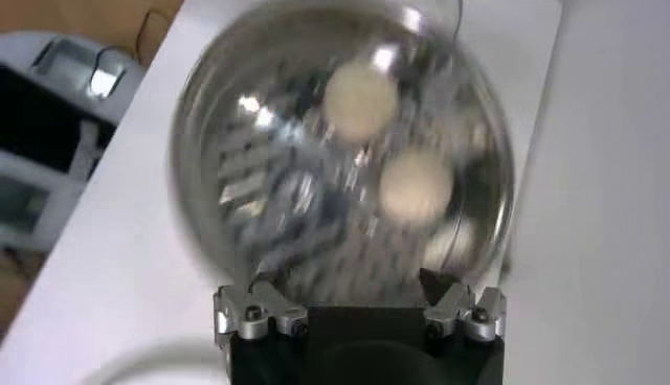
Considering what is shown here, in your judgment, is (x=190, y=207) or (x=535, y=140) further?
(x=535, y=140)

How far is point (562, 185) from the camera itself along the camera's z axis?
20.75 inches

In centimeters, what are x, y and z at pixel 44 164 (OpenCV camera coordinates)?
(-72.7, -7.2, 83.8)

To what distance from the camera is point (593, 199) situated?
1.682ft

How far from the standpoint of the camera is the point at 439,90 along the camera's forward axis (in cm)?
35.3

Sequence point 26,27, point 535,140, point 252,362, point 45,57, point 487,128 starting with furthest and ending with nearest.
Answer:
point 26,27
point 45,57
point 535,140
point 487,128
point 252,362

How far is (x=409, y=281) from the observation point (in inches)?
13.63

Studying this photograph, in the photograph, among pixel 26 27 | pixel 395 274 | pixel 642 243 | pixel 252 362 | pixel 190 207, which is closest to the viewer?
pixel 252 362

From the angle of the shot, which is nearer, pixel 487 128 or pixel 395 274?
pixel 487 128

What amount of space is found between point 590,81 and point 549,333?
394 mm

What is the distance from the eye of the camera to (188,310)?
1.425 feet

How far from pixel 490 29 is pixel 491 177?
42.0 centimetres

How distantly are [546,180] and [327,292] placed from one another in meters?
0.422

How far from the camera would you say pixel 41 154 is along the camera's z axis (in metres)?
0.825

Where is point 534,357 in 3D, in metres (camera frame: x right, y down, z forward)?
(0.282, 0.235, 0.490)

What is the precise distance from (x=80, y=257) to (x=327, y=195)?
12.79 inches

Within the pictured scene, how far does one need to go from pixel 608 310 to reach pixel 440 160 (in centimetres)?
39.4

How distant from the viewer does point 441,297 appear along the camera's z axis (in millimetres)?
178

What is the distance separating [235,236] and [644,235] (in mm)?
577

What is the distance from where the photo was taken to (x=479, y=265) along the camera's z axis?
288 millimetres

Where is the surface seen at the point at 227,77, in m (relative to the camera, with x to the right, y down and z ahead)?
(-0.105, -0.109, 0.322)

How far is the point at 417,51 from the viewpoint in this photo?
0.345 metres

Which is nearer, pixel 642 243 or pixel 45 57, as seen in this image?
pixel 642 243
